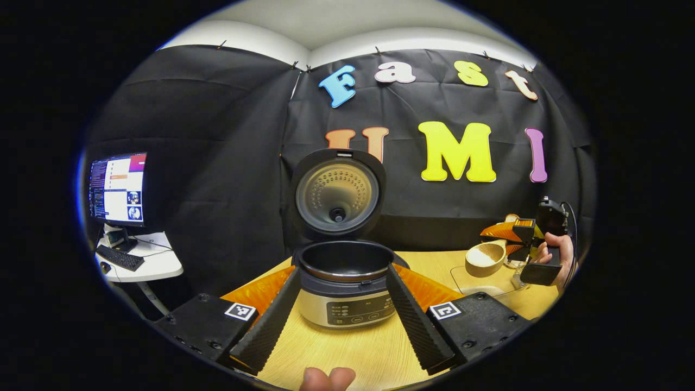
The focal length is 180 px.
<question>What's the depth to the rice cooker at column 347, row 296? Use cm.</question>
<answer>about 19.7 centimetres</answer>
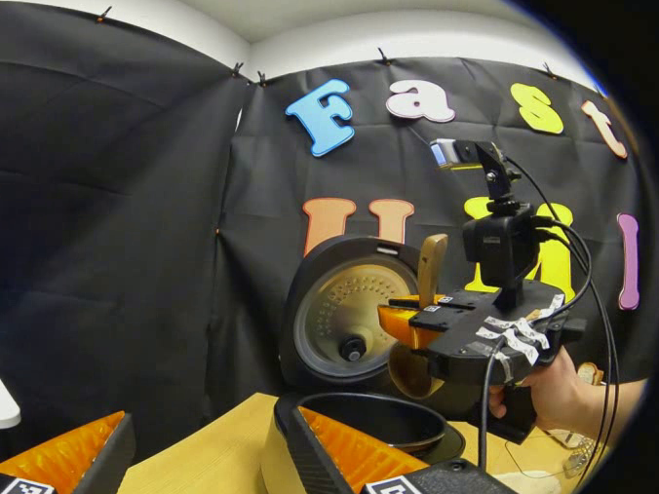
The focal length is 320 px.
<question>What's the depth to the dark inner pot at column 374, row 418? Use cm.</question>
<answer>about 37.2 centimetres</answer>
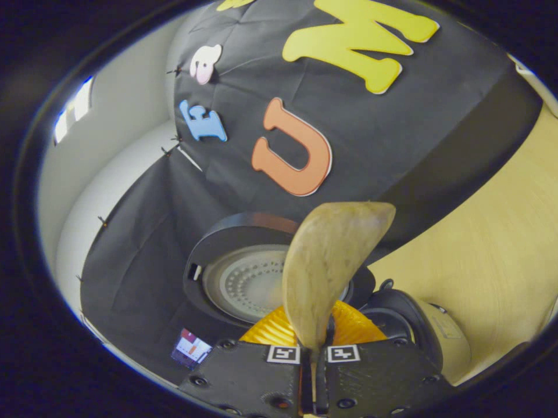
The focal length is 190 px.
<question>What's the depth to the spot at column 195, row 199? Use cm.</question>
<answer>about 85.7 centimetres</answer>
